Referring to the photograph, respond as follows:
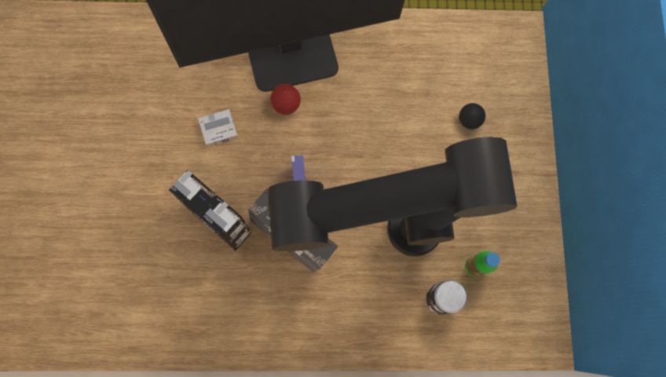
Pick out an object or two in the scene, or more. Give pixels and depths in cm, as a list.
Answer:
- box [217,128]: 148.3 cm
- bottle [482,263]: 133.7 cm
- monitor [266,28]: 138.9 cm
- can [446,297]: 132.7 cm

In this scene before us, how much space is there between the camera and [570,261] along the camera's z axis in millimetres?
1435

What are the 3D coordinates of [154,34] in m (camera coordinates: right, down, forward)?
(-0.468, -0.403, 1.564)

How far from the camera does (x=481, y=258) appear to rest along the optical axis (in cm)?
134.1

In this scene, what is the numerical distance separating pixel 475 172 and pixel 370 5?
64.0 cm

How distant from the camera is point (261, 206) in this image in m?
1.271

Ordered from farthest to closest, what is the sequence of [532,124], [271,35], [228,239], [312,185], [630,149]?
1. [532,124]
2. [271,35]
3. [228,239]
4. [630,149]
5. [312,185]

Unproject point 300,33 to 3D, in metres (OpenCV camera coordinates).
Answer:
(-0.079, -0.378, 1.453)

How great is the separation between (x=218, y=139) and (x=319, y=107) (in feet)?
0.883

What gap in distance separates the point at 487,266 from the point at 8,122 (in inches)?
47.92

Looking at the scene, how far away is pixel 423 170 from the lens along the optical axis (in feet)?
3.232

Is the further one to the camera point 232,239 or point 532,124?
point 532,124

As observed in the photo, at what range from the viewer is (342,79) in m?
1.555

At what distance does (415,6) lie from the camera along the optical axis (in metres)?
2.434

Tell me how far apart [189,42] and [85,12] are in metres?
0.412

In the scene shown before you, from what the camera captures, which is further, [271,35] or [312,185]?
[271,35]

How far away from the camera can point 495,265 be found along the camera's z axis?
131.0 centimetres

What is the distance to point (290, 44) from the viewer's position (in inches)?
59.75
